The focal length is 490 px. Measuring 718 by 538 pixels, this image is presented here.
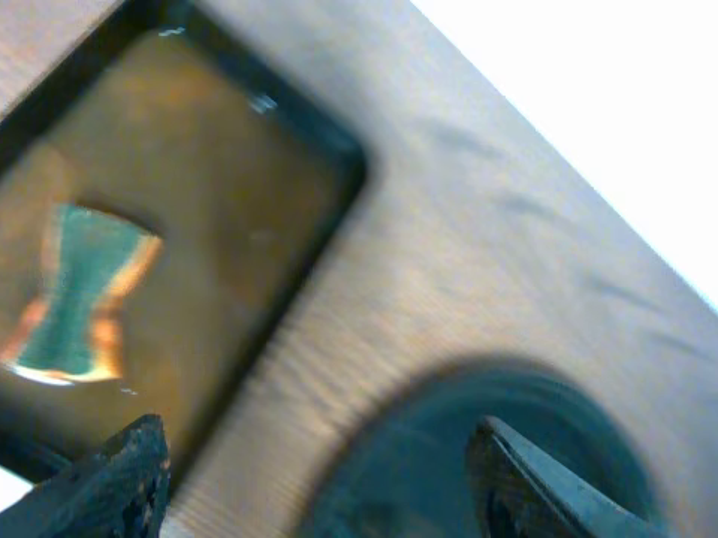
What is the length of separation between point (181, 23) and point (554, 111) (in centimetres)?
32.6

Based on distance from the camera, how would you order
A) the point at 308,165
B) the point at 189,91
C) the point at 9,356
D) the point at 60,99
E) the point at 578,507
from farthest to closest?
the point at 308,165 → the point at 189,91 → the point at 60,99 → the point at 9,356 → the point at 578,507

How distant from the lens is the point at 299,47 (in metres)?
0.369

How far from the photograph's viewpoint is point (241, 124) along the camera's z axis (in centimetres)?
33.3

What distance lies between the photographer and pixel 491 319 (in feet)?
1.347

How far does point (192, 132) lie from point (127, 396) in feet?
0.570

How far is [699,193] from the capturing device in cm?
45.3

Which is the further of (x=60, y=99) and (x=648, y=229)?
(x=648, y=229)

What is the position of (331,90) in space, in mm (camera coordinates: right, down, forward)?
(-22, -138, 375)

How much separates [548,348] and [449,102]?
0.230m

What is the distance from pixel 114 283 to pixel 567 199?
1.320ft

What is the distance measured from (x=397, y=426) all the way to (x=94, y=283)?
22.2cm

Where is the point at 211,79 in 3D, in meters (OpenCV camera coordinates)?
(-0.102, -0.131, 0.328)

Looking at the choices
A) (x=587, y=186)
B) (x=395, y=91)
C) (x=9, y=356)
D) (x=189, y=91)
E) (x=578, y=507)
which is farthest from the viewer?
(x=587, y=186)

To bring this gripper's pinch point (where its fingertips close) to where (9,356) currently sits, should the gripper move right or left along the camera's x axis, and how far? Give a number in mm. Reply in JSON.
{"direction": "left", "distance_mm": 166}

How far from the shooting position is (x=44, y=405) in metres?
0.253

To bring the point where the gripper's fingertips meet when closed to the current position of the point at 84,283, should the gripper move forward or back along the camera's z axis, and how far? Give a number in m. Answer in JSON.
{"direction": "forward", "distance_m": 0.153}

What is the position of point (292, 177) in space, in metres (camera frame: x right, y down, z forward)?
(-0.048, -0.066, 0.345)

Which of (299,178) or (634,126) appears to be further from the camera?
(634,126)

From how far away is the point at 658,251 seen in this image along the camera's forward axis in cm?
52.4

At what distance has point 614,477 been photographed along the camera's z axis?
0.432 m

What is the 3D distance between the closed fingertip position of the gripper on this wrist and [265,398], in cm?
23.1

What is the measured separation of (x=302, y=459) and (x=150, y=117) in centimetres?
24.6

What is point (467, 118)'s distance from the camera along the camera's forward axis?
0.434 meters

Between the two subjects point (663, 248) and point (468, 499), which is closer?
point (468, 499)

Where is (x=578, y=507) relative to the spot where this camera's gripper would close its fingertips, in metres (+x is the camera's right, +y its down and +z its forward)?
(0.037, -0.004, -0.032)

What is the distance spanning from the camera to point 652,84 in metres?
0.394
